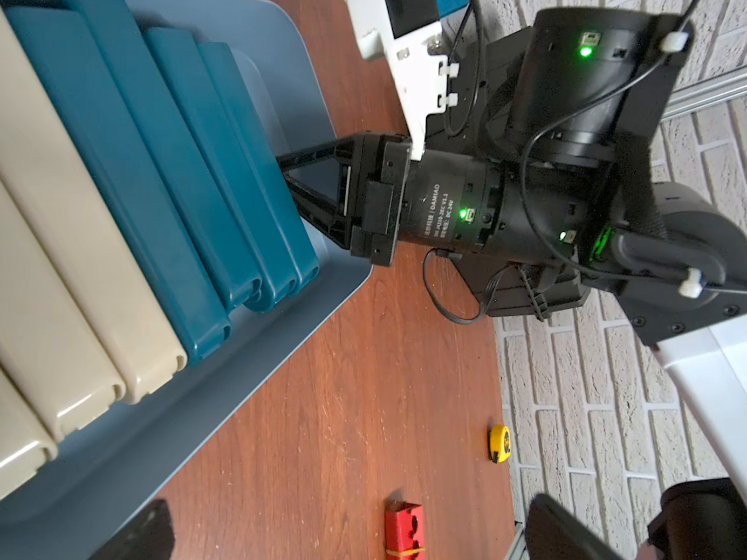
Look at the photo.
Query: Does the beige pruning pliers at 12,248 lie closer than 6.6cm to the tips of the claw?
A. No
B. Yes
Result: A. No
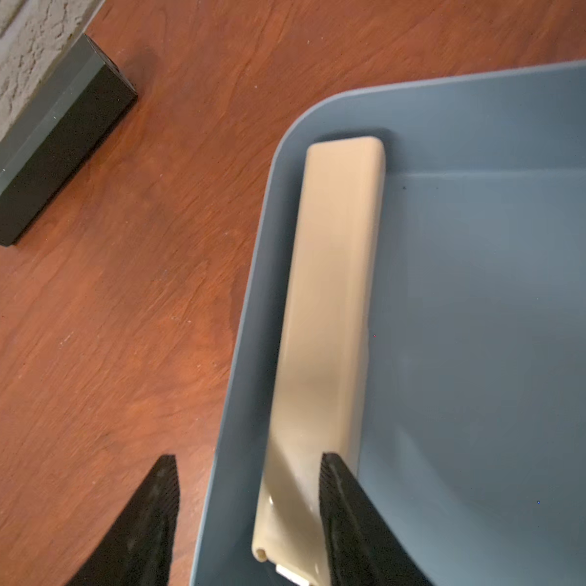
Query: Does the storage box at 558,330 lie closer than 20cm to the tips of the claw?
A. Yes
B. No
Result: A. Yes
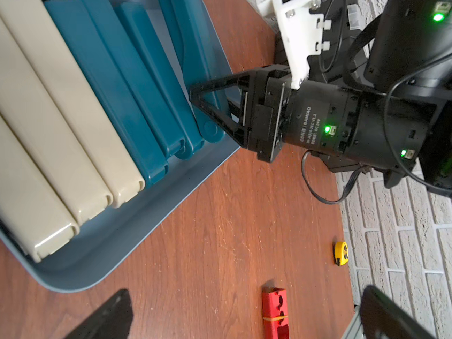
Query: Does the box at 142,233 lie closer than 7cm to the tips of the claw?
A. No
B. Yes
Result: A. No
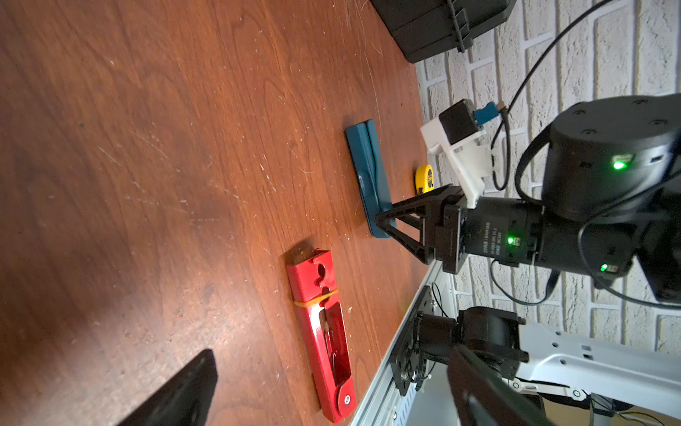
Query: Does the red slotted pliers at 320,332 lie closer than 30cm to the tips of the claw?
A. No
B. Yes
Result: B. Yes
